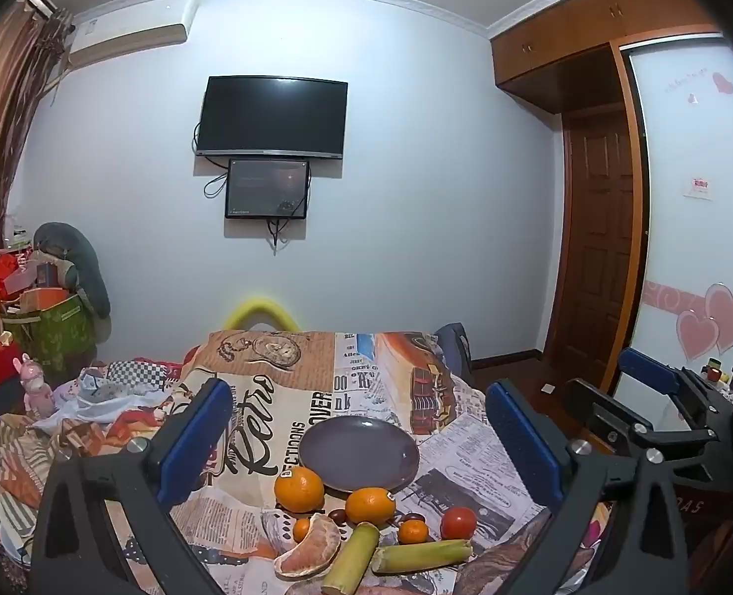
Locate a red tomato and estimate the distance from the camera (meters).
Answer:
(458, 522), 0.291 meters

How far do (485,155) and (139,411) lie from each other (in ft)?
6.863

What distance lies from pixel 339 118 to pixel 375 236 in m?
0.659

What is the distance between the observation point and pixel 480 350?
6.735 feet

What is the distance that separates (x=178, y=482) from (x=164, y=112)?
1.754 metres

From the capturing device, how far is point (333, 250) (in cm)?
156.1

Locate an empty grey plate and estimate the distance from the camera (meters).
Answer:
[359, 453], 0.464 meters

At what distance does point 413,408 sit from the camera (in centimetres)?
60.4

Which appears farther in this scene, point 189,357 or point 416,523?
point 189,357

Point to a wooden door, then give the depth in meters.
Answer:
(597, 252), 1.687 meters

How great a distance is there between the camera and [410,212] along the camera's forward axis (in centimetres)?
164.5

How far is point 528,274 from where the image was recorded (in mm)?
2047

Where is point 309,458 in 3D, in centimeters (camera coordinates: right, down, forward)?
(-8.9, 25.3, 42.6)

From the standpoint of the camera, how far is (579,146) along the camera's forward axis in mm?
1677

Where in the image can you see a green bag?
(54, 331)

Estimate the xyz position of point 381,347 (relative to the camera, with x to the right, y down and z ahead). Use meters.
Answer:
(0.042, 0.138, 0.843)

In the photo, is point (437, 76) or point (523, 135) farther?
point (523, 135)

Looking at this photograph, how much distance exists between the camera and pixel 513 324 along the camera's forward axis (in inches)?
83.13

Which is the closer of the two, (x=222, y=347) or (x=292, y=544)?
(x=292, y=544)

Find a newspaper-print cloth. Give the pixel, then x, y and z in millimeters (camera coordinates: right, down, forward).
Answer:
(463, 475), at (160, 290, 419)

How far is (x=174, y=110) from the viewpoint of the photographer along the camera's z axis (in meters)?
1.117

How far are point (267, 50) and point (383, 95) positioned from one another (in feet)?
2.324
